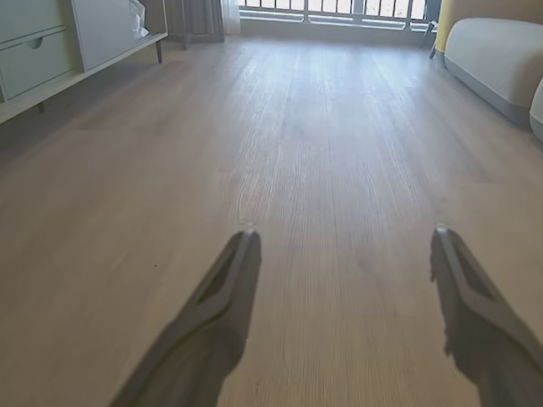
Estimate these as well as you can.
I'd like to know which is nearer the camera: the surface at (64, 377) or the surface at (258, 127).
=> the surface at (64, 377)
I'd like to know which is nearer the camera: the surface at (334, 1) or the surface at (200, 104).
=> the surface at (200, 104)
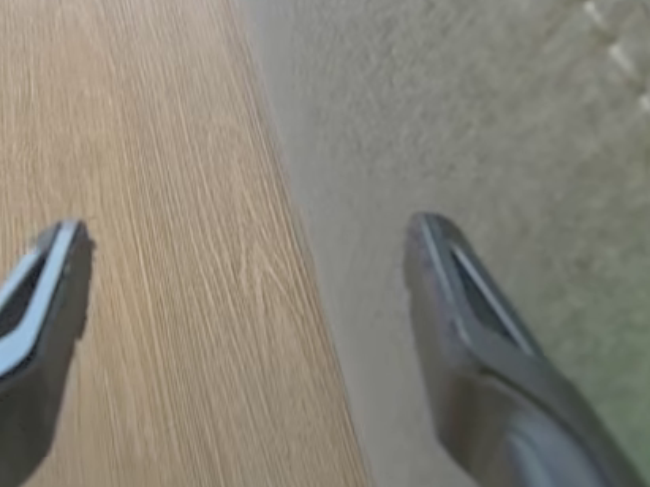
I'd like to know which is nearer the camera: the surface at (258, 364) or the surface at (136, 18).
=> the surface at (258, 364)
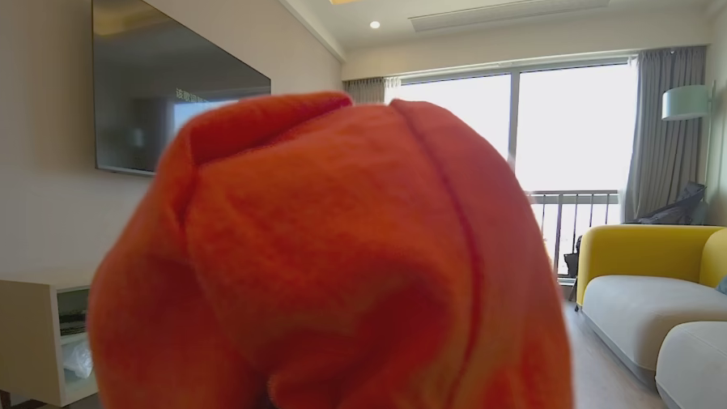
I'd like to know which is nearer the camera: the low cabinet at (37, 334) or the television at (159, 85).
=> the low cabinet
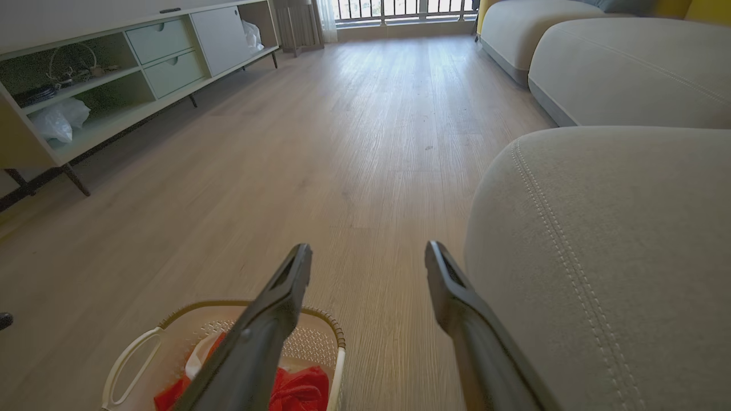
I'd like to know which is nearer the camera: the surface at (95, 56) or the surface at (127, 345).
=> the surface at (127, 345)
